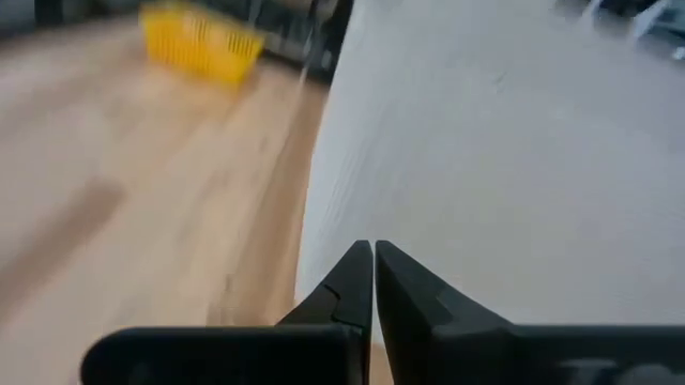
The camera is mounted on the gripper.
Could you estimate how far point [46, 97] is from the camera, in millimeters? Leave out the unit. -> 350
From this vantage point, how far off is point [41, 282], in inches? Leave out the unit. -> 8.0
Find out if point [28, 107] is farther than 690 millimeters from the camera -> no
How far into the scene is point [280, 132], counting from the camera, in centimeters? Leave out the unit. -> 47.2
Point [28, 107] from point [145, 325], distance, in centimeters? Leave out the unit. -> 27.4
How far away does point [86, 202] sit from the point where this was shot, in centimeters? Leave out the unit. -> 26.1
